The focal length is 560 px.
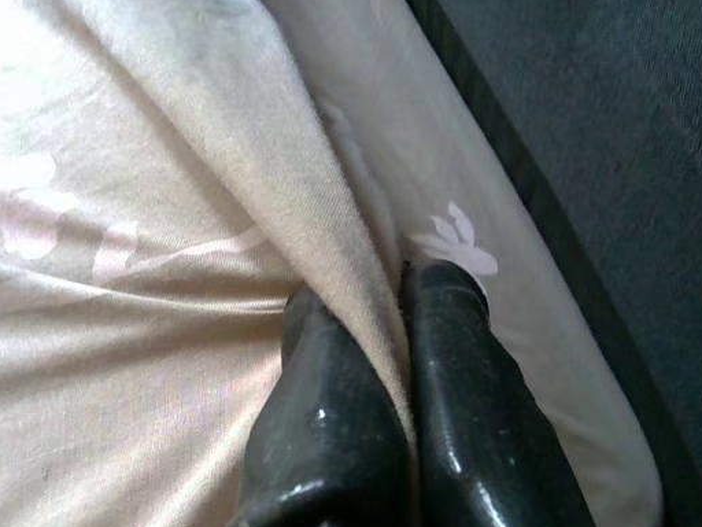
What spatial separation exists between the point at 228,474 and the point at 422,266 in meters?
0.046

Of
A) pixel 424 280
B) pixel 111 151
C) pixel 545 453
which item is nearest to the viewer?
pixel 545 453

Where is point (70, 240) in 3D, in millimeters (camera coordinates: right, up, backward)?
(-50, 4, -100)

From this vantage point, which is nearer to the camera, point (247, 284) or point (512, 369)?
point (512, 369)

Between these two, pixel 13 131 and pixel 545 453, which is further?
pixel 13 131

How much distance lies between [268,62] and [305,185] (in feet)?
0.082

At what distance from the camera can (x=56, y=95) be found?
10.6cm

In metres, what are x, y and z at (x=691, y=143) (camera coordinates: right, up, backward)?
(0.109, 0.038, -0.173)

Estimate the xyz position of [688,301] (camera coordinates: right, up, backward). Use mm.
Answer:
(119, -13, -189)

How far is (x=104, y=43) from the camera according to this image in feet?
0.332

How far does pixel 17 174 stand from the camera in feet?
0.339

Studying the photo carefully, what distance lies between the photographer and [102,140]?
10.3cm

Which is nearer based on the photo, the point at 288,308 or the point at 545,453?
the point at 545,453

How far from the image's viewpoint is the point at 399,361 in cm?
6.4

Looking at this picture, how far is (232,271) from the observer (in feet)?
0.311

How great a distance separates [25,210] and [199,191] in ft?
0.108

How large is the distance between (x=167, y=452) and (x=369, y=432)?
0.168 feet

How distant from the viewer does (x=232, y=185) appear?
9.0cm

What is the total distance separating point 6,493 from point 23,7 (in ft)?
0.296

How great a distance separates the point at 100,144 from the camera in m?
0.102

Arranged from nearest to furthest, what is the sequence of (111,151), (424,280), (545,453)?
(545,453) < (424,280) < (111,151)

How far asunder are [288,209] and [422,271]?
2.2 cm

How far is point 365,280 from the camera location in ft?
0.233
